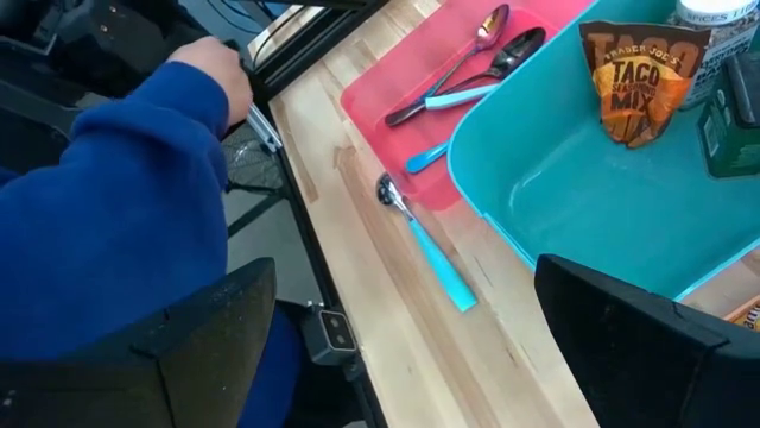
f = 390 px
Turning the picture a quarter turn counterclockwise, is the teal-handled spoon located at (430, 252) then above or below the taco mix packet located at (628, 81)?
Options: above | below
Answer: below
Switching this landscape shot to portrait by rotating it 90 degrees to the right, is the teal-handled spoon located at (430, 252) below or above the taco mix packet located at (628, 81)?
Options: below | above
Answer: above
